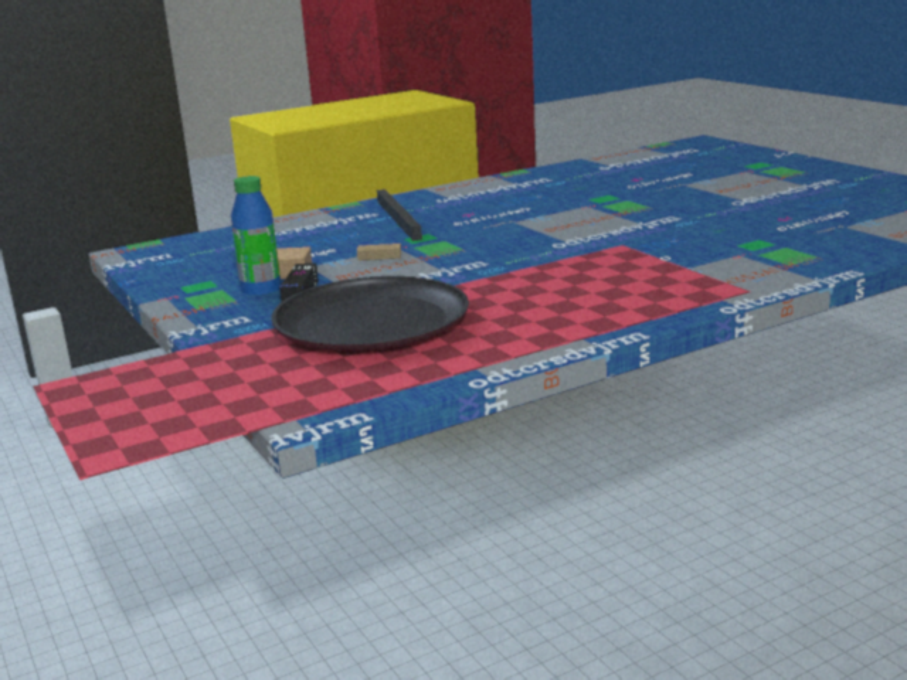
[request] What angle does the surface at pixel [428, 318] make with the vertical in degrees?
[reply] 90
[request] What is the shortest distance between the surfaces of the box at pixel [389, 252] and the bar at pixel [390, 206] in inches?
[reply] 2.2
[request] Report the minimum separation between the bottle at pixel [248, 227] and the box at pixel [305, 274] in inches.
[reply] 0.6
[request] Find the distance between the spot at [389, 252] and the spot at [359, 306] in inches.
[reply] 7.2
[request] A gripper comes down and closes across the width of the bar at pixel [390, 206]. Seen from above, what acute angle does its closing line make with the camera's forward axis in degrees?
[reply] 74
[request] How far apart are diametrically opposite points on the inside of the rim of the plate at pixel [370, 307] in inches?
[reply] 7.7
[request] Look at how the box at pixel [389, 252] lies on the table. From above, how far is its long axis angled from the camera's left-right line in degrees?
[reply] 0
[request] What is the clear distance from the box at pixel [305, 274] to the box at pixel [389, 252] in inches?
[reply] 3.3
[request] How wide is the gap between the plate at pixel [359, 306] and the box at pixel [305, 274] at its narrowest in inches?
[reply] 0.2
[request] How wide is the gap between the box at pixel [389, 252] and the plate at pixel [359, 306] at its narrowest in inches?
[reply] 5.0
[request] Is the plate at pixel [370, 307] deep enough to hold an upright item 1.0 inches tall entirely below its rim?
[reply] no
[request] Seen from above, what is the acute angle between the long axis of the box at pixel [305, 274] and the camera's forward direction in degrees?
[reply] 6
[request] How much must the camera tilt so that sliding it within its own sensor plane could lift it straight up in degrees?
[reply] 22
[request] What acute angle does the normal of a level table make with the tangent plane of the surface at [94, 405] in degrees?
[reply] 90
